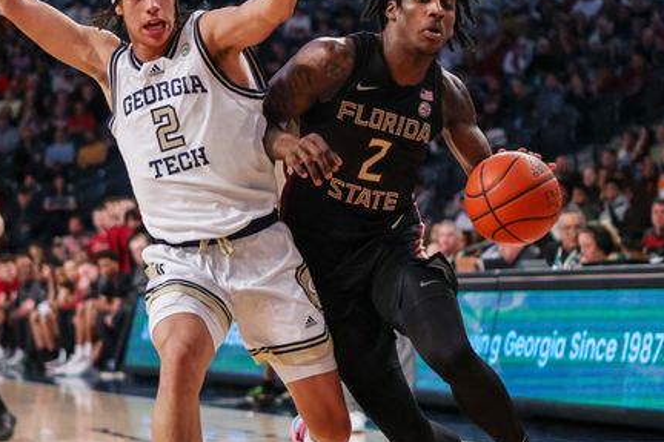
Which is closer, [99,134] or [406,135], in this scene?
[406,135]

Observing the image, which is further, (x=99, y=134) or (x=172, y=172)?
(x=99, y=134)

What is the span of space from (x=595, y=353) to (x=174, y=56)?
18.0 feet

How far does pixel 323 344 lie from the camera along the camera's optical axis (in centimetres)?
484

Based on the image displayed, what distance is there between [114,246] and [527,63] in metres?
7.36

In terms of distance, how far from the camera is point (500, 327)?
10415 millimetres

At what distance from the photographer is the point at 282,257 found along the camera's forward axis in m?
4.79

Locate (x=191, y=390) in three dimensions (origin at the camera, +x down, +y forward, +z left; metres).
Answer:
(0.52, 4.46, 0.43)

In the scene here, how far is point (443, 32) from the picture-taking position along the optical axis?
491 cm

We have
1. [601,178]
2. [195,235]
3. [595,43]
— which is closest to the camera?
[195,235]

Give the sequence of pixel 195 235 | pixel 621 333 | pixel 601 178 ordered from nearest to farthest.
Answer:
pixel 195 235, pixel 621 333, pixel 601 178

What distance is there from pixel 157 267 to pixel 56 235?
52.2 feet

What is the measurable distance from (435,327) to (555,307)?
5334 mm

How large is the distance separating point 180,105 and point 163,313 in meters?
0.67

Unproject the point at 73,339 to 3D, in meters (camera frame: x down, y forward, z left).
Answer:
(1.33, 16.26, 2.89)

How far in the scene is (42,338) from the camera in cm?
1632

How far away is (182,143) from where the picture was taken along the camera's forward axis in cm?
468

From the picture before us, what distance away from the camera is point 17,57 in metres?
25.2

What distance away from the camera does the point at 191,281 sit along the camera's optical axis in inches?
183

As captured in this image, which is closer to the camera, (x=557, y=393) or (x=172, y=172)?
(x=172, y=172)

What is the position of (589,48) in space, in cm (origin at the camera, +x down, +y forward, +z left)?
(-236, 1985, -351)

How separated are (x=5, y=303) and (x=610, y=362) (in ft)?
32.6

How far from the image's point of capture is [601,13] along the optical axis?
66.8ft
